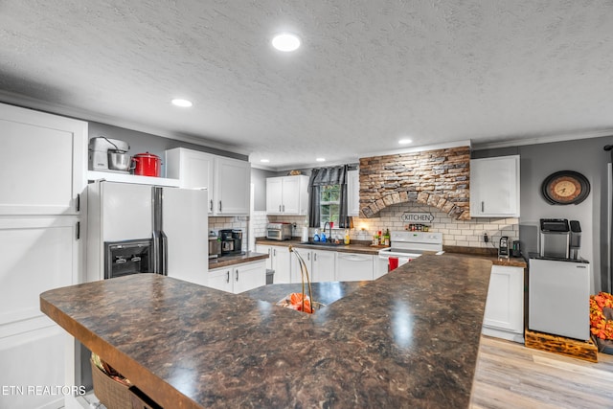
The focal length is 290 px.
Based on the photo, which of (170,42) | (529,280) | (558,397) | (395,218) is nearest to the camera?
(170,42)

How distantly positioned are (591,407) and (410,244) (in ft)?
8.34

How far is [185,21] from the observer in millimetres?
1447

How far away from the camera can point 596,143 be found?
11.1 ft

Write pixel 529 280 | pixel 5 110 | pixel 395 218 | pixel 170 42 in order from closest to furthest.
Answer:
1. pixel 170 42
2. pixel 5 110
3. pixel 529 280
4. pixel 395 218

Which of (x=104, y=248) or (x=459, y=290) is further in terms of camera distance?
(x=104, y=248)

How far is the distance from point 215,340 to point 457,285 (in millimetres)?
1181

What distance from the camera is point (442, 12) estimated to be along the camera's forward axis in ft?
4.51

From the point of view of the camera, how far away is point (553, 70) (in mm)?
1902

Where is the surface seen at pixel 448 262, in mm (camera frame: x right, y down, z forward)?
(976, 401, 1999)

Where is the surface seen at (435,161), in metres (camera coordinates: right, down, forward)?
(1.74, -0.58, 3.93)

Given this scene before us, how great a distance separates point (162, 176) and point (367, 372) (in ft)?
11.3

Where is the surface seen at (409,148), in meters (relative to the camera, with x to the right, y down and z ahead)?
(1.46, -0.79, 4.12)

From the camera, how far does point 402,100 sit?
95.1 inches

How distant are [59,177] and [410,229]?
4.28 m

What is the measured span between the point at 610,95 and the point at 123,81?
3739mm

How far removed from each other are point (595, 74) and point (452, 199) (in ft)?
6.66

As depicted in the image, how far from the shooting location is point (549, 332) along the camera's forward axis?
3203 millimetres

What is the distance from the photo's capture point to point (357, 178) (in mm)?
4977

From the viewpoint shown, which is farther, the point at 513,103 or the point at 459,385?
the point at 513,103

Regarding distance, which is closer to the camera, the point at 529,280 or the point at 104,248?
the point at 104,248

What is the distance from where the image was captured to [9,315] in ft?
6.61

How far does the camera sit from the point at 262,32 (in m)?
1.53
